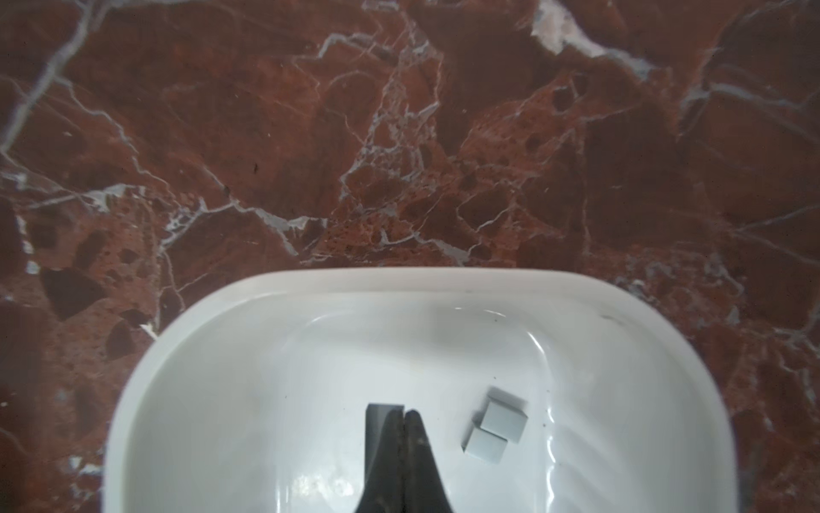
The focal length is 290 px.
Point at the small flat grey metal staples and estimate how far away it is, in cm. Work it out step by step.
Pixel: (496, 426)
Endpoints: (485, 412), (523, 430)
Apparent size = √((523 - 485)² + (430 - 412)²) = 42 px
Physical size ≈ 1.9 cm
Depth = focal length · physical size / apparent size = 290 · 1.9 / 42 = 13.1 cm
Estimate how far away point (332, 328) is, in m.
0.135
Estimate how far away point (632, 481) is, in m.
0.097
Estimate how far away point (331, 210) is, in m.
0.141
